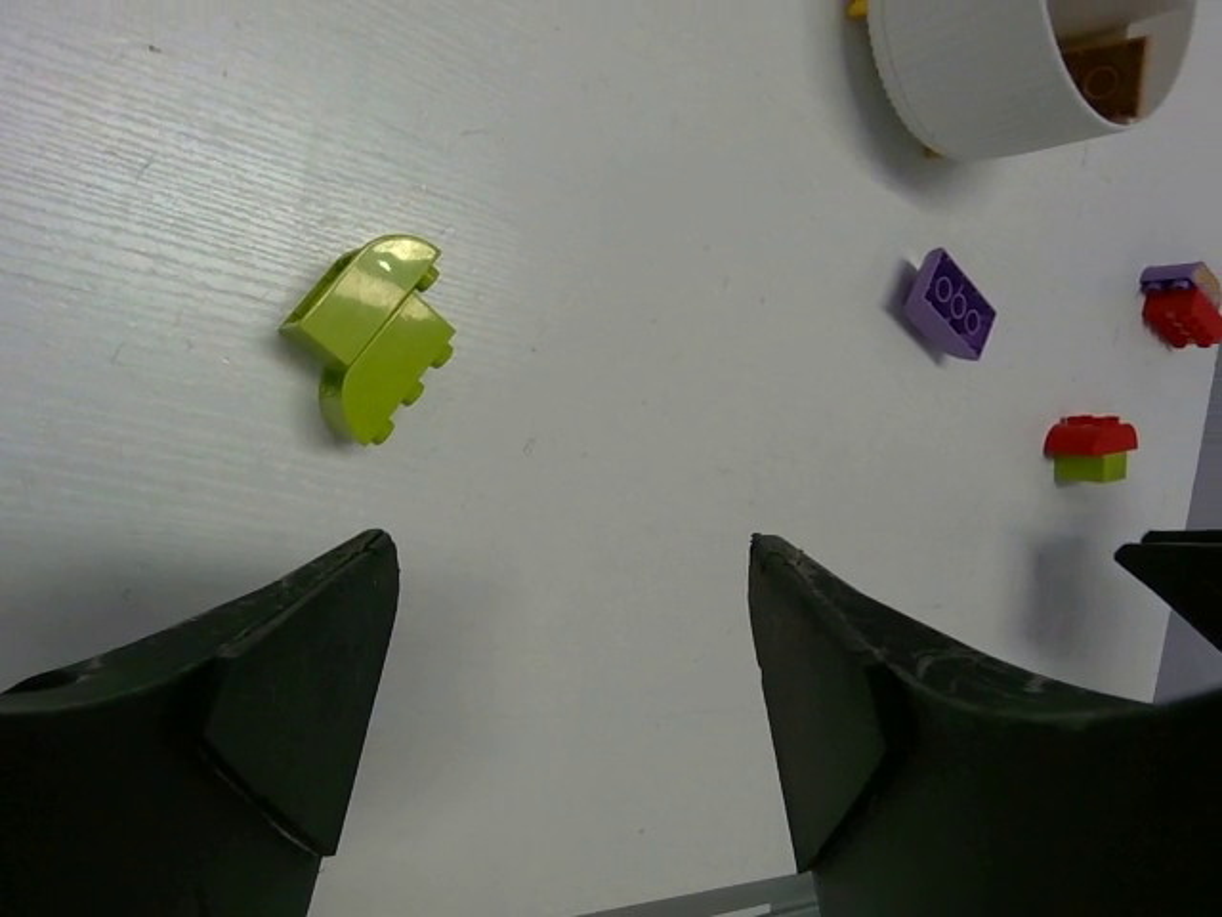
Input: Distance of the red lego at [1180, 316] from the lens (millimeters)? Leave out the unit.
Output: 548
Input: Checking: how far is the green lego at [367, 323] from my camera right now (millimeters)? Leave out the unit.
Output: 226
Input: open gripper how much for the purple lego at [948, 310] (millimeters)? Leave out the unit.
Output: 38
